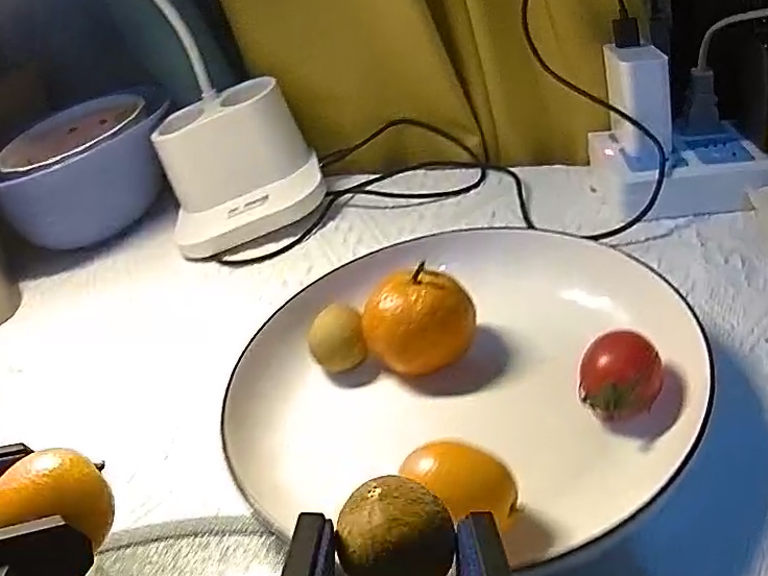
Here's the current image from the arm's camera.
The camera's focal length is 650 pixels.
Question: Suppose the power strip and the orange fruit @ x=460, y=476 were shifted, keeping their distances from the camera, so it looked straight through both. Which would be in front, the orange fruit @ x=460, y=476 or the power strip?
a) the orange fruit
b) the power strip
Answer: a) the orange fruit

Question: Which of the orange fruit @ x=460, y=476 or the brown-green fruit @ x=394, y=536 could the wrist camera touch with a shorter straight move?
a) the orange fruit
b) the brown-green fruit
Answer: b) the brown-green fruit

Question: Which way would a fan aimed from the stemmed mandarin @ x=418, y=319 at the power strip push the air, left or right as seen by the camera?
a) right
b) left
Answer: a) right

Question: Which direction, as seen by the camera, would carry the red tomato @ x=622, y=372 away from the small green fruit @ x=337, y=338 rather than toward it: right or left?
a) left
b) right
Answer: b) right

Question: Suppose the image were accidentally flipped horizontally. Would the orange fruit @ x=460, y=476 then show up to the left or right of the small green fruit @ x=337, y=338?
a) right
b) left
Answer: b) left

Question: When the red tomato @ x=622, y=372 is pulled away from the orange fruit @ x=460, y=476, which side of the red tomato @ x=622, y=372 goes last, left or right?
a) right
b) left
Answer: b) left

